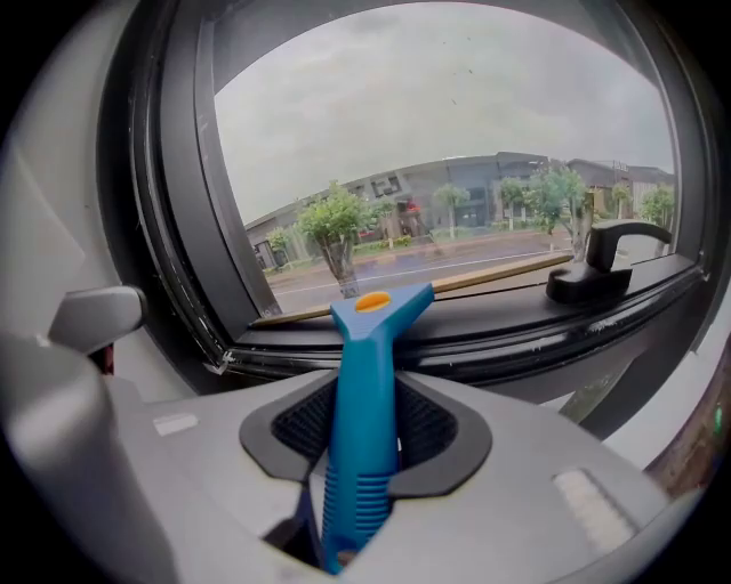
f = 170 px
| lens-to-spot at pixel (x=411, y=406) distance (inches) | 2.9 |
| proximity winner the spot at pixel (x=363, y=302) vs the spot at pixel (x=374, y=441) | spot at pixel (x=374, y=441) |
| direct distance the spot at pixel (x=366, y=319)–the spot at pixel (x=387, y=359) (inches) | 1.2 |
